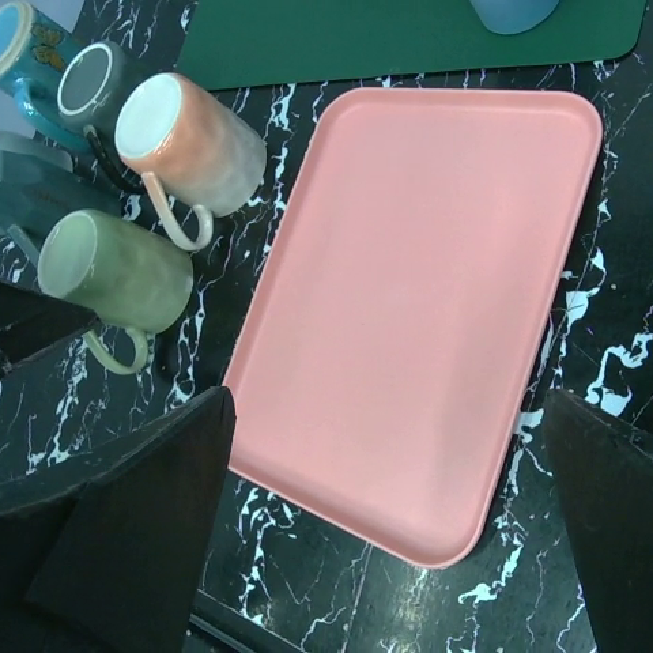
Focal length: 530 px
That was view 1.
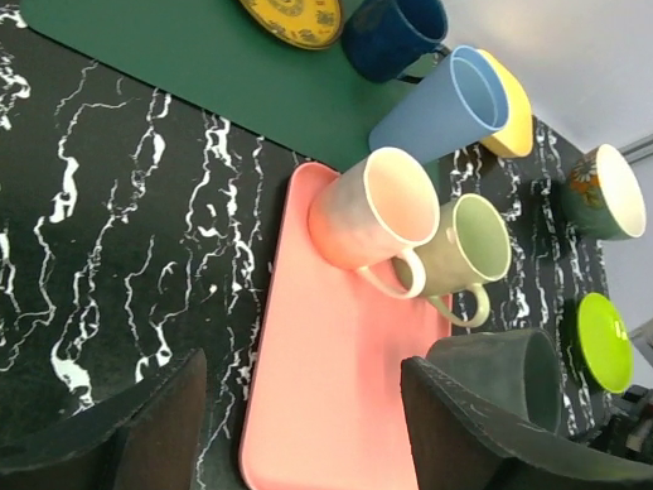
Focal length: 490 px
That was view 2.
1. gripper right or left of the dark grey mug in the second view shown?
Left.
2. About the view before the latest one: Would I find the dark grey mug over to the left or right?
Left.
